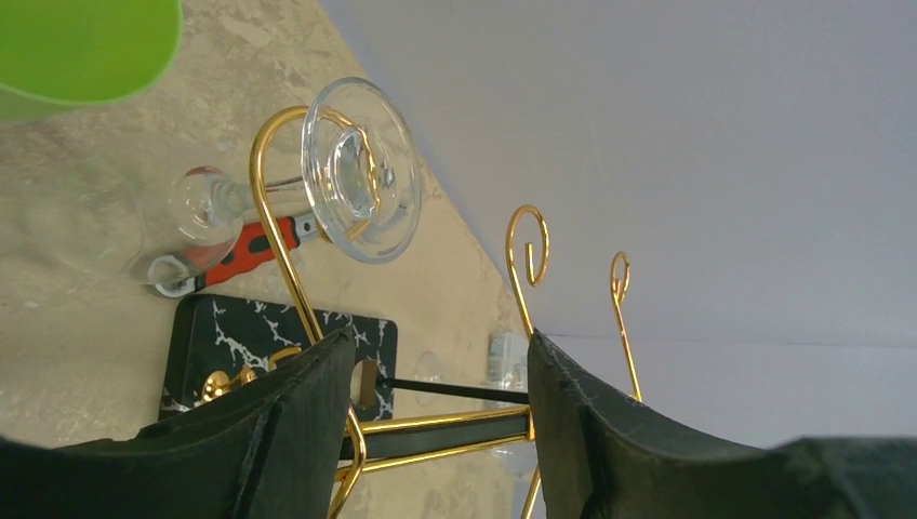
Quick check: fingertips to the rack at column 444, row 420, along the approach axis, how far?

0.9cm.

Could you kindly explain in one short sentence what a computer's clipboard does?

It temporarily holds copied or cut content so that you can paste it elsewhere.

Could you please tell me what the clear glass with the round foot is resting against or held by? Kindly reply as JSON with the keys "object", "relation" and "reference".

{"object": "clear stemmed glass", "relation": "held by", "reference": "gold wire rack"}

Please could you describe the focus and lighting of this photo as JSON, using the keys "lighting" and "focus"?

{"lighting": "soft and fairly even", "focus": "mostly clear, with some softness near the bottom edge"}

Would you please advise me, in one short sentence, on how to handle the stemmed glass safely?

Please grip it gently and lift it slowly, as glass can crack or slip easily.

